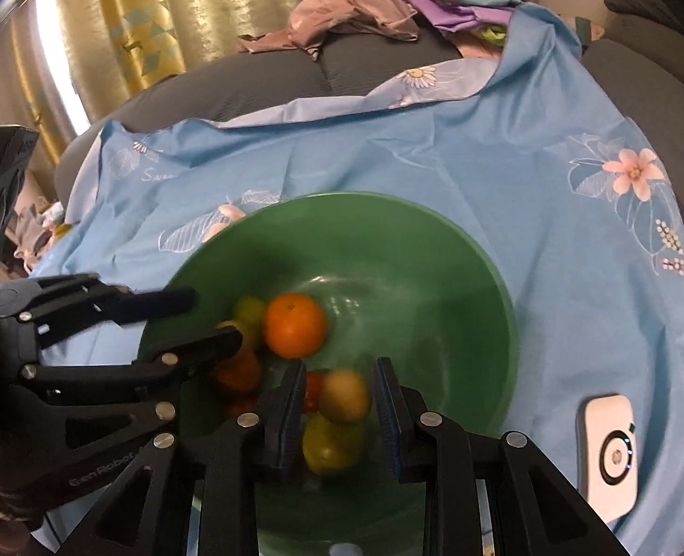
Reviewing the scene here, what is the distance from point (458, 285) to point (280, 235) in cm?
13.0

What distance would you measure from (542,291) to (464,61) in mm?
425

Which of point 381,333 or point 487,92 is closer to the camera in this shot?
point 381,333

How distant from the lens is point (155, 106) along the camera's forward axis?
1.400 ft

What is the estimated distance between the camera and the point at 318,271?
0.743 feet

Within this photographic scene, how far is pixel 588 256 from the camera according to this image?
227mm

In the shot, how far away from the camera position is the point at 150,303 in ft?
0.437

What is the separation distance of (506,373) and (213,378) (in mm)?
168

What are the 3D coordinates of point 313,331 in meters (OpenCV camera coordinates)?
(-0.018, 0.034, 0.181)

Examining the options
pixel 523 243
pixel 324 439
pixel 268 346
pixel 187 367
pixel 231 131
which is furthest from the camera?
pixel 231 131

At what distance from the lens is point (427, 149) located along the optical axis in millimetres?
370

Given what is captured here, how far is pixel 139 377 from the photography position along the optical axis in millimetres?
80

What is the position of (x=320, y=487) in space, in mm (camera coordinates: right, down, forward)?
(-12, 116, 128)

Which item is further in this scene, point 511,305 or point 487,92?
point 487,92

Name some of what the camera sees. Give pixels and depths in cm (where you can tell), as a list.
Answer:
- yellow-green fruit (332, 444): 12.9 cm
- curtain (134, 28)

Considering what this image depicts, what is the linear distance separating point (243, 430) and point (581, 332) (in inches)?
10.02

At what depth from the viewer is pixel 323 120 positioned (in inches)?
18.40

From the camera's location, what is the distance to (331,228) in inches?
8.20
